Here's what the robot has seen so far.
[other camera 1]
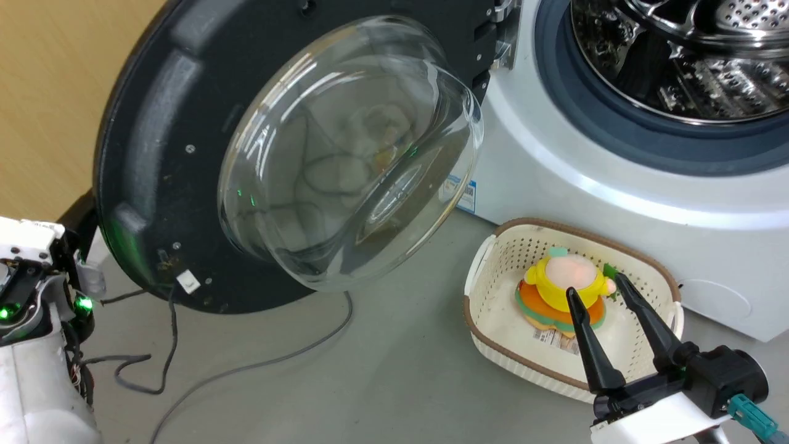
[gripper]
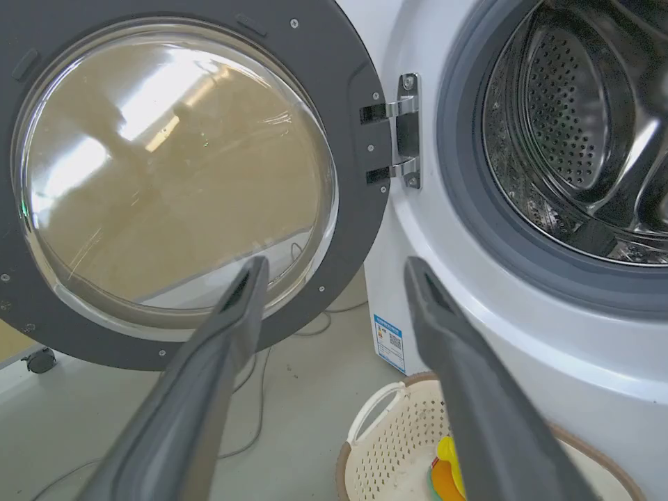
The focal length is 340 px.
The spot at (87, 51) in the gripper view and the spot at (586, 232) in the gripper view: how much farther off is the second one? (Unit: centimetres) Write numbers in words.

Thirty-one centimetres

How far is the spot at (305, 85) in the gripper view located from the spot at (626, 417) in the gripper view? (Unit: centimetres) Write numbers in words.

Forty-seven centimetres

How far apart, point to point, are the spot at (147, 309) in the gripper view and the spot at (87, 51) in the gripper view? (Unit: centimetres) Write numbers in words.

Twenty-four centimetres

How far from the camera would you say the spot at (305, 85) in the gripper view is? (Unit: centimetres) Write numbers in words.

Thirty-four centimetres

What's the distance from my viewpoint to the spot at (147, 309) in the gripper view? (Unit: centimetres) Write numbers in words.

Thirty-four centimetres

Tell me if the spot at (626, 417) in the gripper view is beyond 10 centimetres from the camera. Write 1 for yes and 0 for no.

1

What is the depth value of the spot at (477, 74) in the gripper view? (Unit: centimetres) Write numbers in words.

Thirty-five centimetres

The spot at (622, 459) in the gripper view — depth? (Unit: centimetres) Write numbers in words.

Thirty-six centimetres

